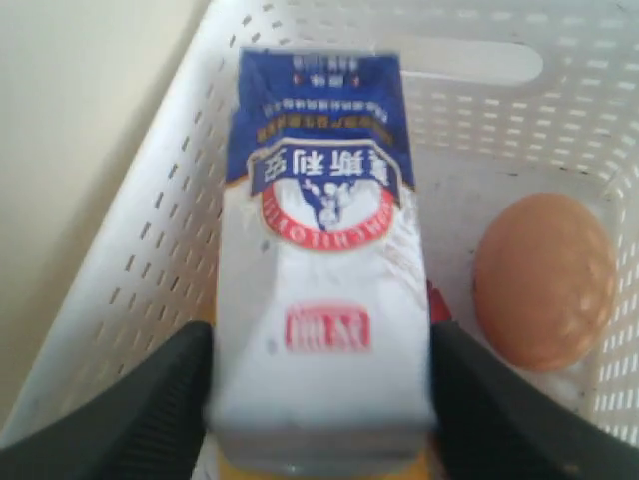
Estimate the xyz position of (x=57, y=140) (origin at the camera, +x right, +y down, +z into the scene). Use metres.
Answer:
(-0.073, -0.022, 0.139)

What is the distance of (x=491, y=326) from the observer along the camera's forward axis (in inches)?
6.06

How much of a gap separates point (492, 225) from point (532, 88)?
0.046 m

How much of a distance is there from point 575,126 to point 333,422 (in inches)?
5.25

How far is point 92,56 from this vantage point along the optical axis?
0.139 m

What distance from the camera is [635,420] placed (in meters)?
0.123

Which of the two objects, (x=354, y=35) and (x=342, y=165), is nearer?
(x=342, y=165)

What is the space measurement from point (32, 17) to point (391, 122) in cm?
9.1

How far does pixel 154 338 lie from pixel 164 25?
100mm

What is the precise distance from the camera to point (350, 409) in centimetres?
9.4

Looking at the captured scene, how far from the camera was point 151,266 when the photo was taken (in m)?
0.150

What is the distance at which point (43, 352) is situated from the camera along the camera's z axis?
0.124m

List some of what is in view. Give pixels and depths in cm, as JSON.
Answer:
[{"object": "lattice basket", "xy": [150, 260], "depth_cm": 14.9}, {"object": "egg", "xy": [544, 280], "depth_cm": 14.7}, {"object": "milk carton", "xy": [319, 230], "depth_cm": 10.6}]

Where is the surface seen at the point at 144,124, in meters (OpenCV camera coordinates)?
(-0.058, -0.032, 0.165)

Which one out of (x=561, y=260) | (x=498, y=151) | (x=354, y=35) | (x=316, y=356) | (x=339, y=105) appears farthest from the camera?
(x=498, y=151)

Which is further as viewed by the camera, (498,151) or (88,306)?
(498,151)

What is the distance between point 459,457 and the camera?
0.098 meters

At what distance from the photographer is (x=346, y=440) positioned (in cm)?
9.6
